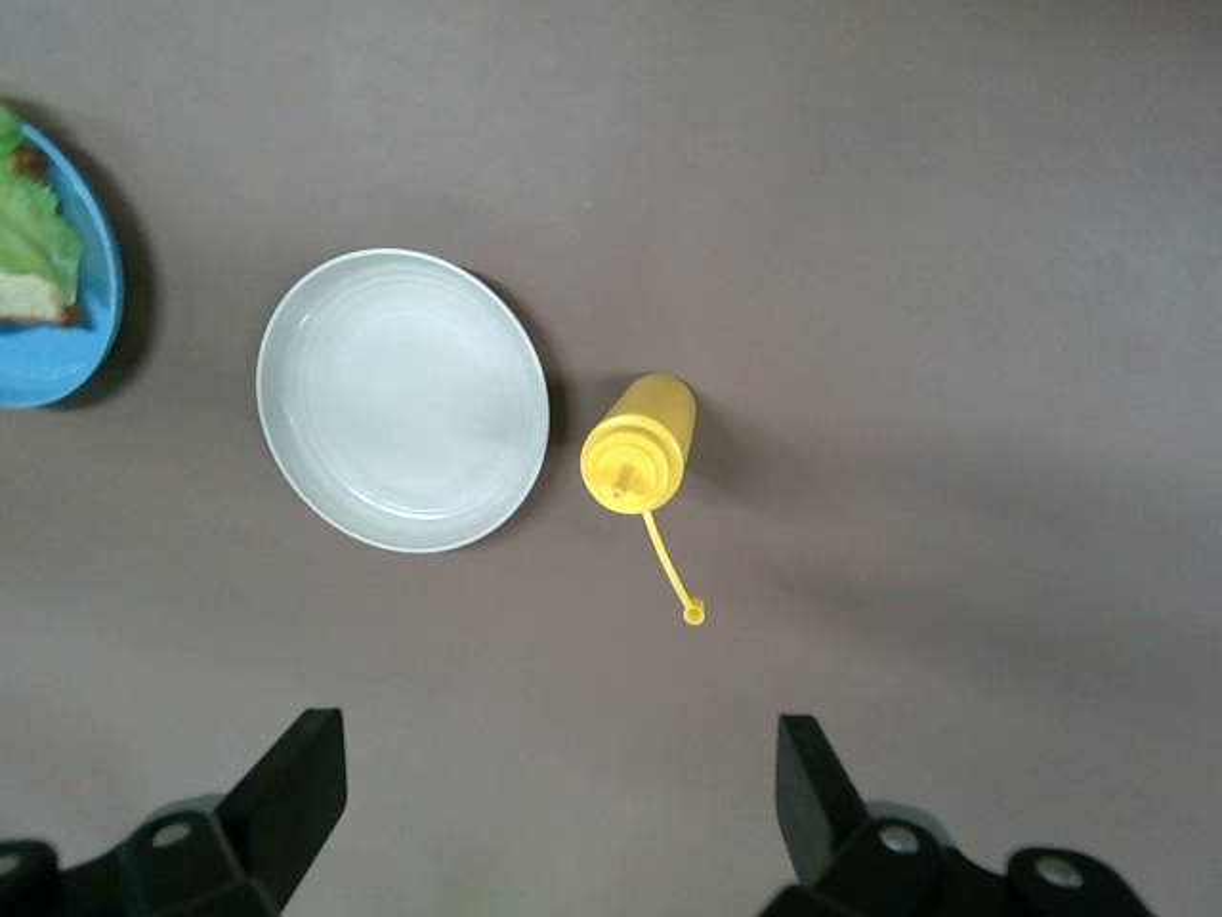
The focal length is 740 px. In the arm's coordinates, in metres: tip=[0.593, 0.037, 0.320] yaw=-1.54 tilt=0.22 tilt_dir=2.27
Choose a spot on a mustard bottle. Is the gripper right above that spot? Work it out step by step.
Mustard bottle: at (642, 438)
Going straight down, the gripper lands at: (653, 500)
Gap right in the picture ≈ -0.005 m
Gap up in the picture ≈ 0.027 m
Picture right, in the arm's axes = (cos(yaw), sin(yaw)) = (cos(-1.54), sin(-1.54)) = (0.031, -1.000)
Picture up, in the arm's axes = (-sin(yaw), cos(yaw)) = (1.000, 0.031)
Move = gap right · picture right + gap up · picture up = -0.005 · (0.031, -1.000) + 0.027 · (1.000, 0.031) = (0.027, 0.006) m
Goal = tip + move = (0.593, 0.037) + (0.027, 0.006) = (0.620, 0.043) m
Distance to move = √(0.027² + 0.006²) = 0.028 m
Lined up (within 0.02 m)? 0.028 ≥ 0.02, so no
